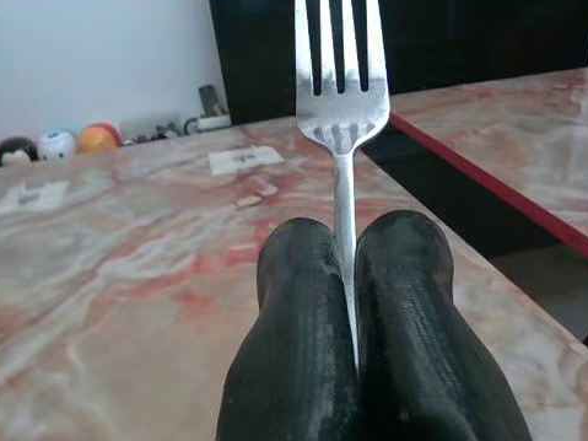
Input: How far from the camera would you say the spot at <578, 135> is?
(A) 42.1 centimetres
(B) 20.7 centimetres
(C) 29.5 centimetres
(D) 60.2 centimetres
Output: D
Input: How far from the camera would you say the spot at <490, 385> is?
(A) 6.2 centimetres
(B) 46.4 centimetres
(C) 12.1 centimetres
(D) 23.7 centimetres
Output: A
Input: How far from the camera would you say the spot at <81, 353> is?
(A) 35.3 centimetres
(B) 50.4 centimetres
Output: A
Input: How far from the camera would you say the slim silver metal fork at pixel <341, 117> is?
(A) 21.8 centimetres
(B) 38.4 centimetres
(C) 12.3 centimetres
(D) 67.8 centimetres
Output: C
